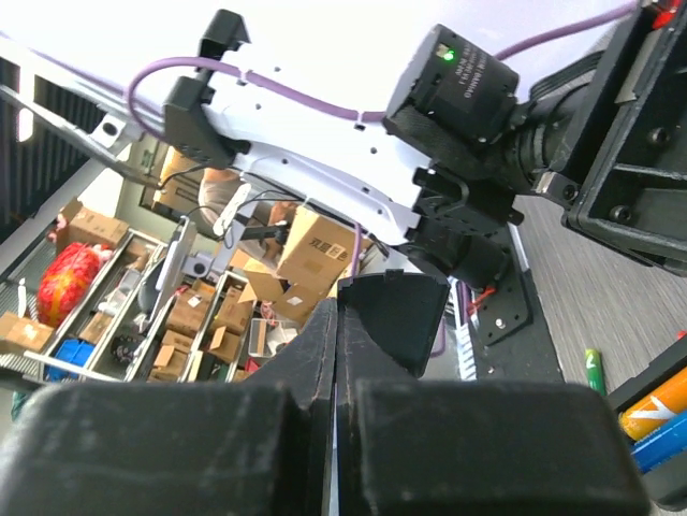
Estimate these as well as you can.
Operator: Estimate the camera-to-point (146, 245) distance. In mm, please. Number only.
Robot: 4171
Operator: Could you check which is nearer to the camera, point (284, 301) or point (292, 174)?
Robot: point (292, 174)
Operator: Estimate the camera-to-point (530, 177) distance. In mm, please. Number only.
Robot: 226
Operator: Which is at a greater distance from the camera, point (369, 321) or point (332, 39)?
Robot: point (332, 39)
